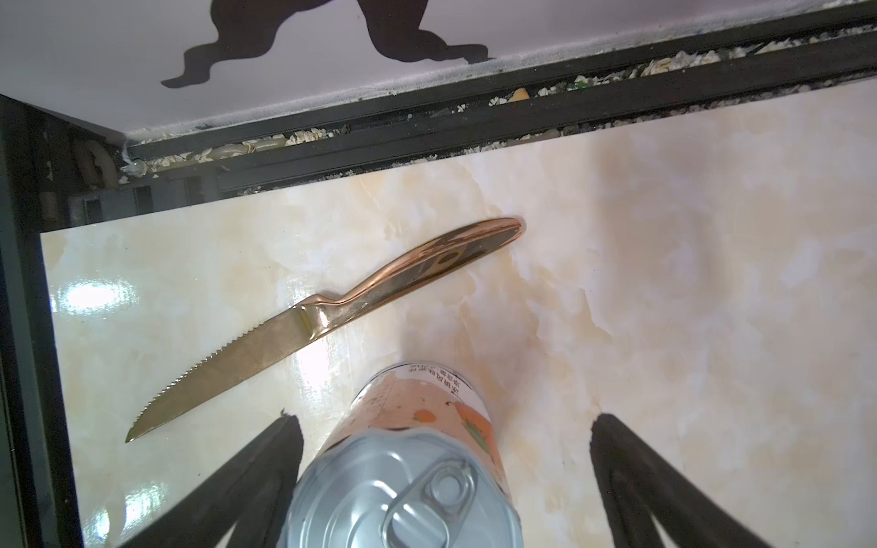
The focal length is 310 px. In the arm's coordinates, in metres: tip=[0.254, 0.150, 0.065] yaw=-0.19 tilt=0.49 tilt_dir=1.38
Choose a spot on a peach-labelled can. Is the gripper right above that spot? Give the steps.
Peach-labelled can: at (417, 465)
Going straight down, the gripper lands at: (440, 437)
Offset right in the image: about -0.007 m
Offset up in the image: about -0.007 m
Image right, in the arm's axes = (cos(yaw), sin(yaw)) = (cos(-0.19), sin(-0.19)) = (0.982, -0.189)
Image up, in the arm's axes = (-sin(yaw), cos(yaw)) = (0.189, 0.982)
Move = offset right * image right + offset up * image up = -0.007 * (0.982, -0.189) + (-0.007) * (0.189, 0.982) = (-0.008, -0.006) m
Goal = tip + move = (0.254, 0.150) + (-0.008, -0.006) = (0.246, 0.144) m
Distance to move = sqrt((-0.008)^2 + (-0.006)^2) = 0.010 m
Lined up (within 0.02 m)? 0.010 < 0.02, so yes
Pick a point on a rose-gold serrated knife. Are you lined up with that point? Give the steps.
Rose-gold serrated knife: at (322, 318)
Going straight down, the gripper lands at: (440, 437)
Offset right in the image: about -0.057 m
Offset up in the image: about 0.026 m
Image right, in the arm's axes = (cos(yaw), sin(yaw)) = (cos(-0.19), sin(-0.19)) = (0.982, -0.189)
Image up, in the arm's axes = (-sin(yaw), cos(yaw)) = (0.189, 0.982)
Move = offset right * image right + offset up * image up = -0.057 * (0.982, -0.189) + 0.026 * (0.189, 0.982) = (-0.051, 0.036) m
Goal = tip + move = (0.254, 0.150) + (-0.051, 0.036) = (0.203, 0.186) m
Distance to move = sqrt((-0.051)^2 + 0.036^2) = 0.062 m
Lined up (within 0.02 m)? 0.062 >= 0.02, so no
